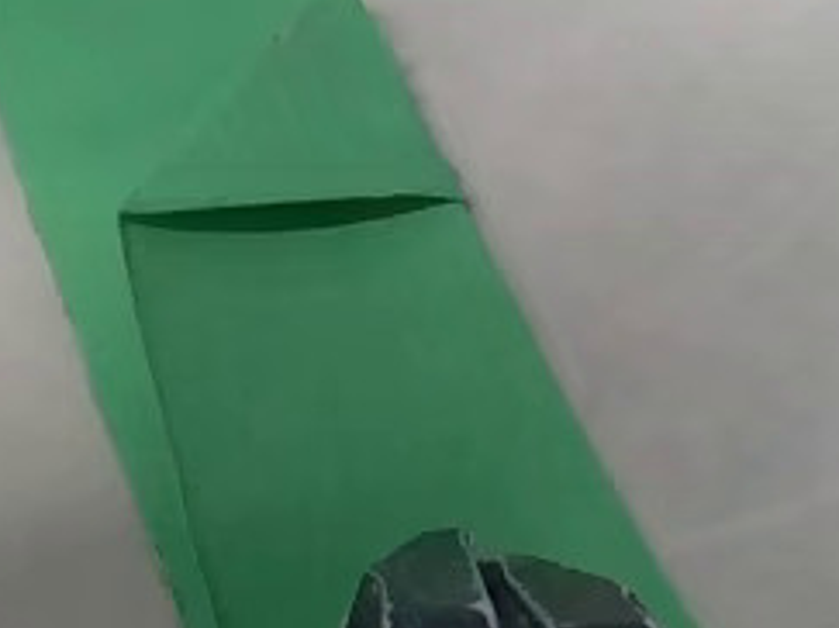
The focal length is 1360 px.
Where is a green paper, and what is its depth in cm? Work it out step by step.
Pixel: (319, 381)
Edges: (88, 367), (473, 222)
Span in the image = sqrt((473 - 88)**2 + (367 - 222)**2) = 411 px
Physical span ~ 3.7 cm
Distance = focal length * physical span / span in the image = 1360 * 3.7 / 411 = 12.2 cm
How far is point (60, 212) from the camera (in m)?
0.123
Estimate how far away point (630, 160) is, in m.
0.130
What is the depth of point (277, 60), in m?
0.134
